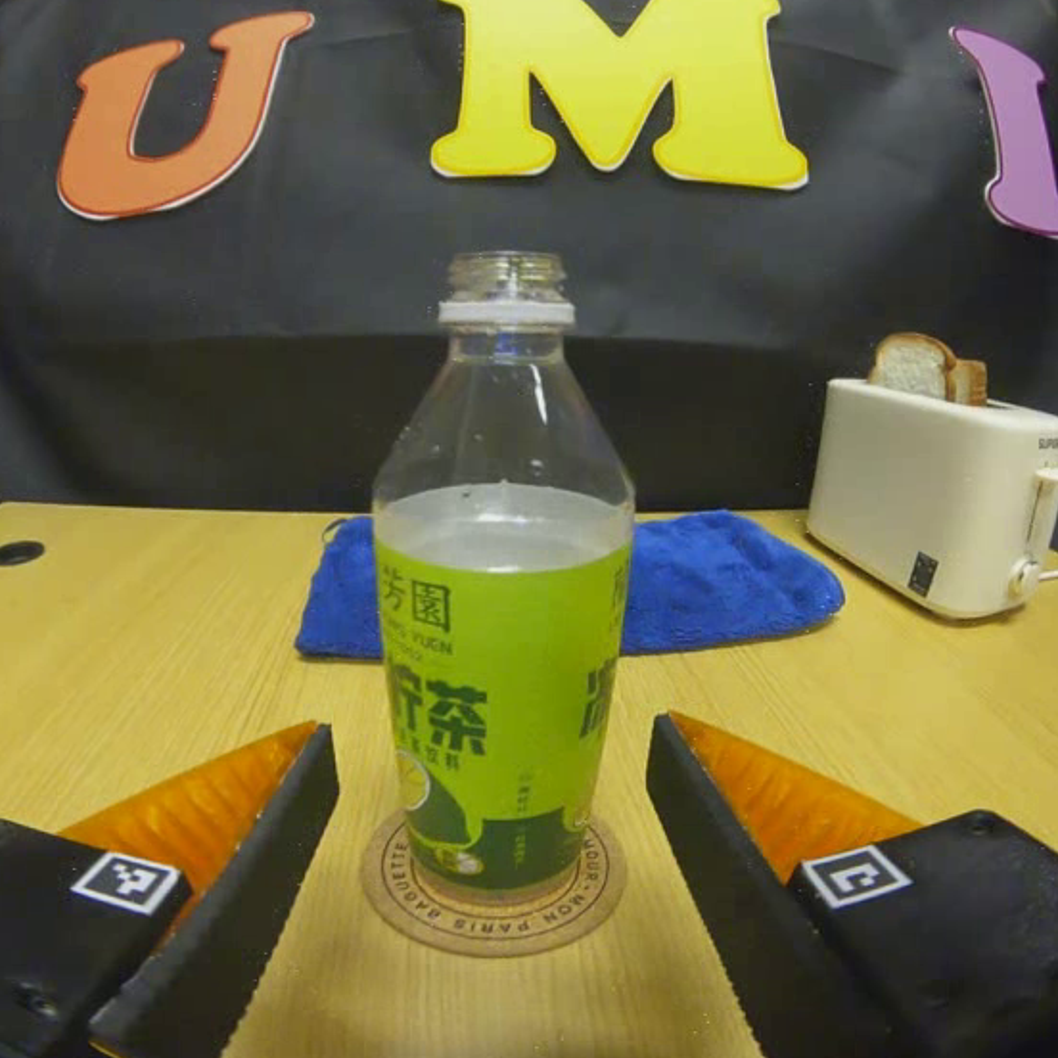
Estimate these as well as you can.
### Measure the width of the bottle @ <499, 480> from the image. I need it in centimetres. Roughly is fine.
about 5 cm

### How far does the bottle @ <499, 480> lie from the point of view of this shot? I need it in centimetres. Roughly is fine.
about 11 cm

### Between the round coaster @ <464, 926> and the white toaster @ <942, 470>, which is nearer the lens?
the round coaster

